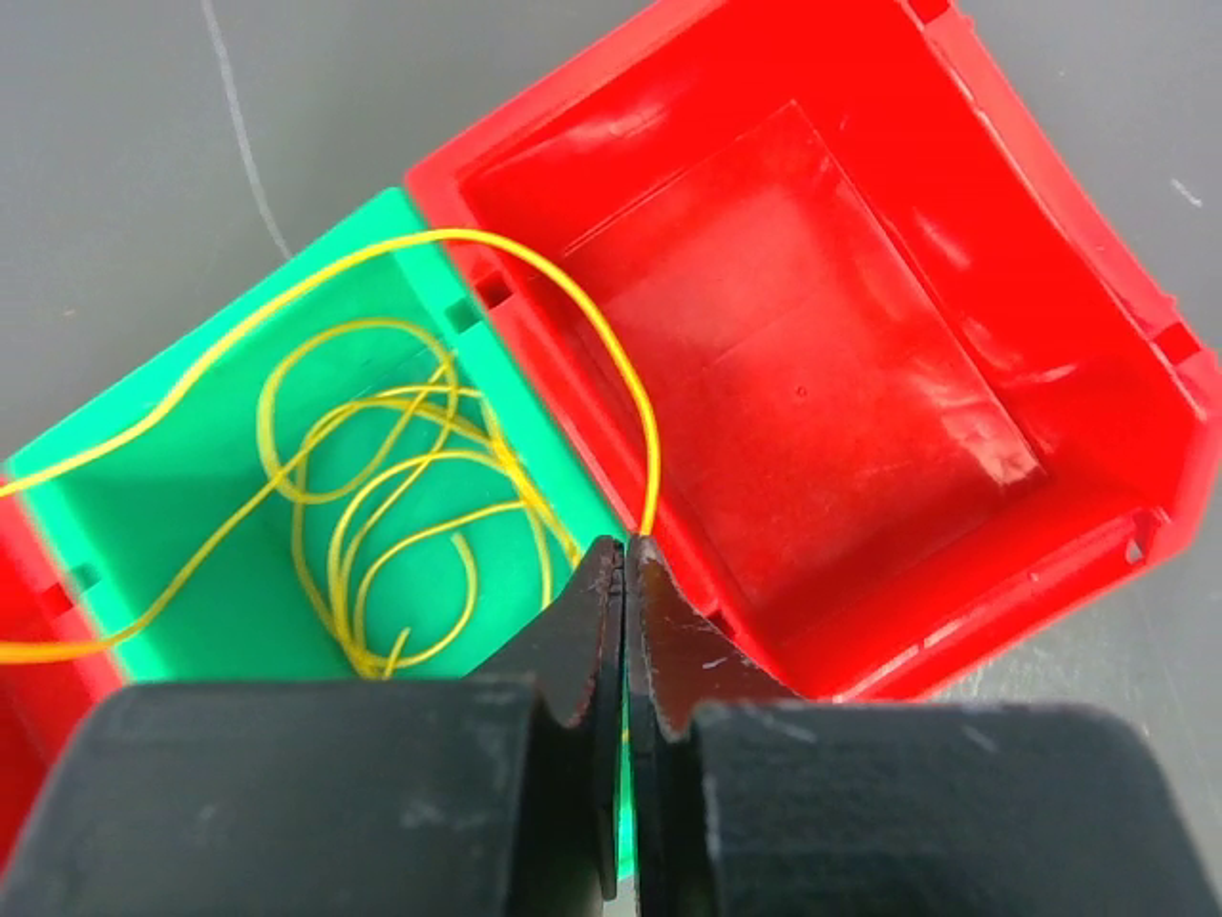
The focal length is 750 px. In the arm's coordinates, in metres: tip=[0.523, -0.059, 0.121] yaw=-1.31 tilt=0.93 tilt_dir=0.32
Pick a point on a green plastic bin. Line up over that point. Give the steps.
Green plastic bin: at (125, 516)
Going straight down, the gripper lands at: (651, 535)
Gap right in the picture ≈ -0.137 m
Gap up in the picture ≈ 0.007 m
Picture right, in the arm's axes = (cos(yaw), sin(yaw)) = (cos(-1.31), sin(-1.31)) = (0.258, -0.966)
Picture up, in the arm's axes = (-sin(yaw), cos(yaw)) = (0.966, 0.258)
Move = gap right · picture right + gap up · picture up = -0.137 · (0.258, -0.966) + 0.007 · (0.966, 0.258) = (-0.029, 0.134) m
Target = tip + move = (0.523, -0.059) + (-0.029, 0.134) = (0.494, 0.075) m
Distance to move = √((-0.029)² + 0.134²) = 0.137 m
Lined up before moving (within 0.02 m)? 0.137 ≥ 0.02, so no
